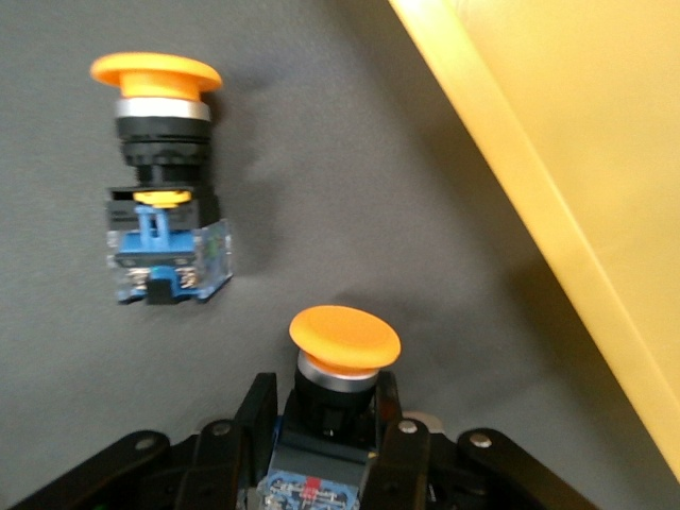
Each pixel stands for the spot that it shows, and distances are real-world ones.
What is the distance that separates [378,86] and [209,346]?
0.407ft

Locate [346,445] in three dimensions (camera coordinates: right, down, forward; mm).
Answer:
(1, 63, 136)

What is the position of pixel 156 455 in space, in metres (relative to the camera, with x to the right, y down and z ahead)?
(-0.049, 0.052, 0.107)

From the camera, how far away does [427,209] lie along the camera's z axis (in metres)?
0.162

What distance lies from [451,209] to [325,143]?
55 millimetres

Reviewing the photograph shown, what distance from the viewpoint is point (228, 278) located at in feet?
0.538

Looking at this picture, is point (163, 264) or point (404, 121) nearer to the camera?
point (163, 264)

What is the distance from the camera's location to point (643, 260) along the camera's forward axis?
0.545 feet

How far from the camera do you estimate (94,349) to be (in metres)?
0.170

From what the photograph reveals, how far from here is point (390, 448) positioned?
4.24 inches

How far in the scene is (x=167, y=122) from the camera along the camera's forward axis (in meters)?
0.126

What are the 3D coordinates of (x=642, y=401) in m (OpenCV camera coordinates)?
(0.106, 0.051, 0.145)

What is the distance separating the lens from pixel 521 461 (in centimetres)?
10.0

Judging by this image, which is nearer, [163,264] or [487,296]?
[163,264]

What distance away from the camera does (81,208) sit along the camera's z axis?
0.524ft

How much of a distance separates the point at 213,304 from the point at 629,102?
0.180 m

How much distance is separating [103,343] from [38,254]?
1.72 inches

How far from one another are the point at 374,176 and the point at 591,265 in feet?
0.267

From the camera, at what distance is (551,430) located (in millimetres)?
181

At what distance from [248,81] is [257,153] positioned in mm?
26

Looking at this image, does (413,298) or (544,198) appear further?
(413,298)
